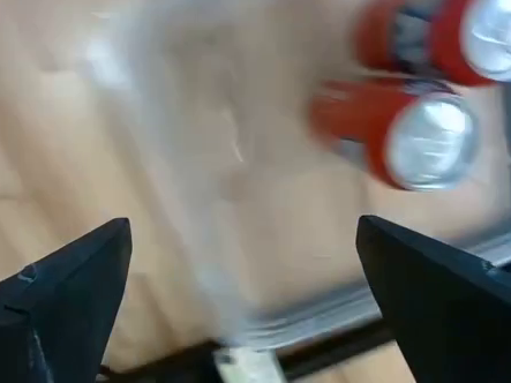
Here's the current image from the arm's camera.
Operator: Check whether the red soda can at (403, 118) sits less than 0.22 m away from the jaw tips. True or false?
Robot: true
